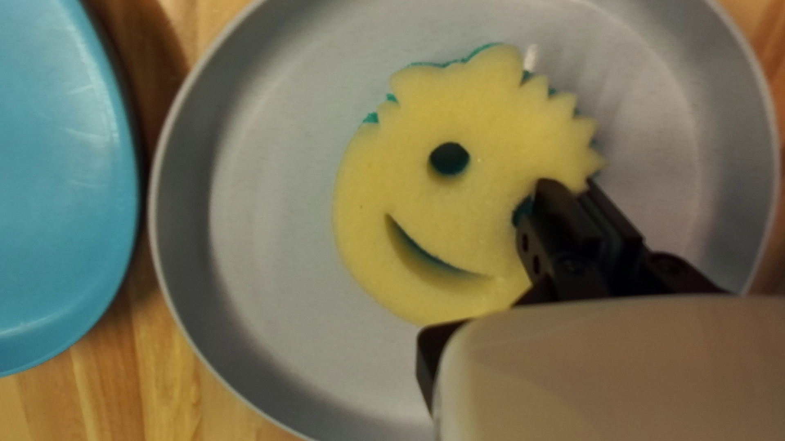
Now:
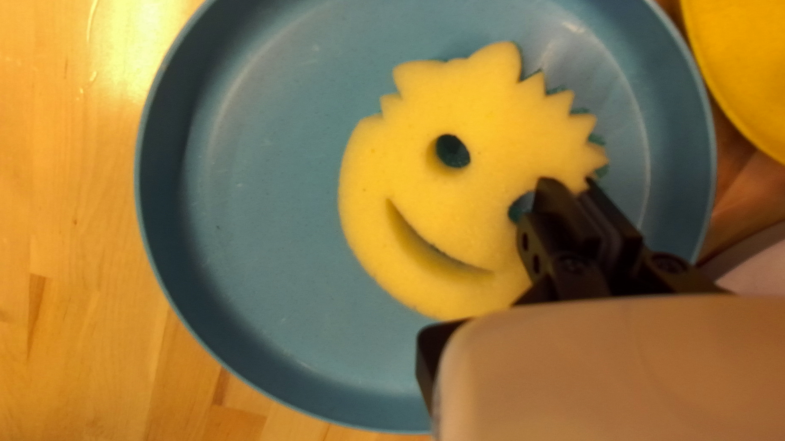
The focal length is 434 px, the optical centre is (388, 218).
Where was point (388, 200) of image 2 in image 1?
moved
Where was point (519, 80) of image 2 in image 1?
moved
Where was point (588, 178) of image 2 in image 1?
on the gripper
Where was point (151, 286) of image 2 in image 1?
out of view
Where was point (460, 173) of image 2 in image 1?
moved
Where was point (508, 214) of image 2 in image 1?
moved
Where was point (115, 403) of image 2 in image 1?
out of view
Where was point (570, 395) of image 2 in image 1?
on the gripper
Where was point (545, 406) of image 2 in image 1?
on the gripper
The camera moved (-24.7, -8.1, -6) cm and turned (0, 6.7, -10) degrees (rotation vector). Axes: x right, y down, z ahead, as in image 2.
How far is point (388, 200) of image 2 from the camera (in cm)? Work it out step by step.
Match in image 1: it moved, so can't triangulate
Depth by eye ≈ 16.4 cm
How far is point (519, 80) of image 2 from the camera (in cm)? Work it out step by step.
Match in image 1: it moved, so can't triangulate
Depth by eye ≈ 14.5 cm
